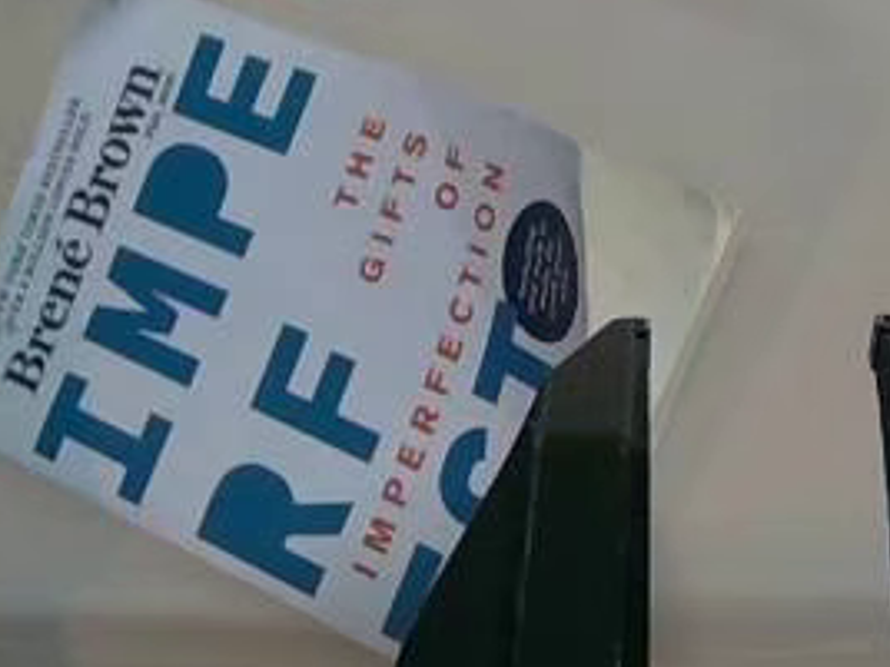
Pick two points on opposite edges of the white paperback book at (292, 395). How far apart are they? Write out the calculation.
True size ≈ 14.4 cm
Opposite edges: (217, 566), (432, 80)
Size in pixels = √((432 - 217)² + (566 - 80)²) = 531 px
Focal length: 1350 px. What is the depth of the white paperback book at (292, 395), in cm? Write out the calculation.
Depth = focal length × true size / size in pixels = 1350 × 14.4 / 531 = 36.6 cm
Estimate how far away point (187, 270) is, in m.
0.38
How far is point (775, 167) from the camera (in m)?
0.39
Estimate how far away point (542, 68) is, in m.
0.41
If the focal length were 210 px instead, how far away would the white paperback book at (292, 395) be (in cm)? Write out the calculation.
Depth = focal length × true size / size in pixels = 210 × 14.4 / 531 = 5.7 cm
